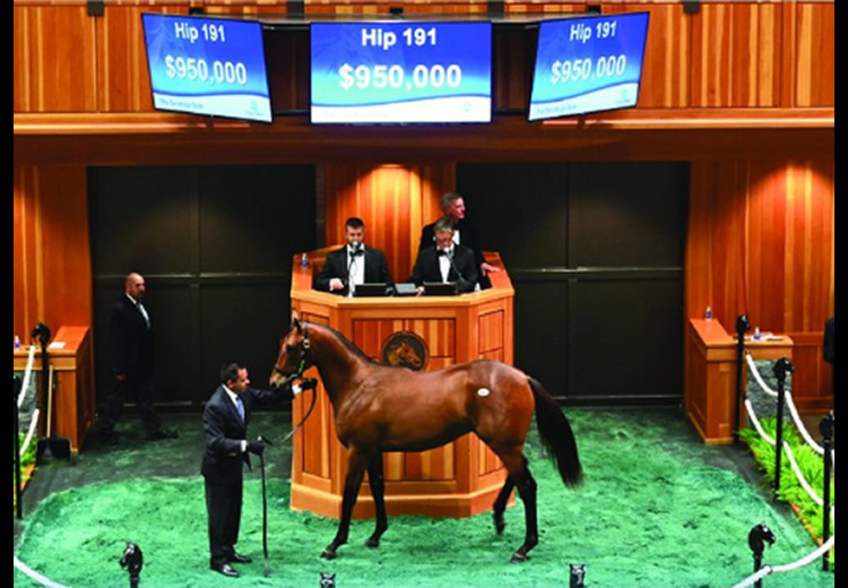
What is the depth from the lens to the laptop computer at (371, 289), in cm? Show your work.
Edge pixels: (354, 290), (394, 290)
Actual span across the view ≈ 30.6 cm
Span in the image = 394 - 354 = 40 px
Focal length ≈ 1890 px
Depth = focal length · actual span / span in the image = 1890 · 30.6 / 40 = 1445.8 cm
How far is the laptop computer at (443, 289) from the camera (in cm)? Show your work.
Edge pixels: (423, 289), (458, 289)
Actual span across the view ≈ 26.5 cm
Span in the image = 458 - 423 = 35 px
Depth = focal length · actual span / span in the image = 1890 · 26.5 / 35 = 1431.0 cm
